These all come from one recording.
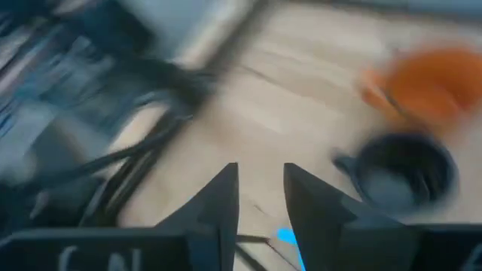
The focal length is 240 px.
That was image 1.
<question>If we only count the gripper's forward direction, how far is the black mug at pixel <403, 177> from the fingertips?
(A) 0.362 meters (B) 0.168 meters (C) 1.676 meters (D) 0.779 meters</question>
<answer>(B)</answer>
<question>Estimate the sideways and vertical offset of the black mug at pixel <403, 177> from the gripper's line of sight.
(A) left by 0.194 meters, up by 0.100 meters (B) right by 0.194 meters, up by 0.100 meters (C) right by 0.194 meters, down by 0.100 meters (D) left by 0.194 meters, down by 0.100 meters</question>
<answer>(C)</answer>
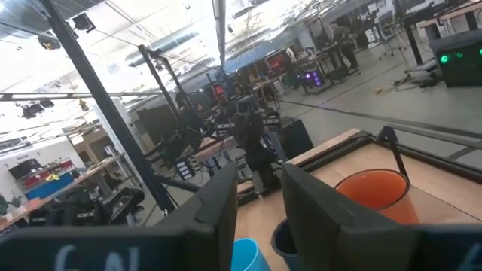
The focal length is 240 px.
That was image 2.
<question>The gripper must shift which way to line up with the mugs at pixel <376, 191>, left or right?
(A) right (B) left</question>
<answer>(A)</answer>
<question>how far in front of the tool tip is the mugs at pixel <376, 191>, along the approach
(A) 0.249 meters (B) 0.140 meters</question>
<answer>(A)</answer>
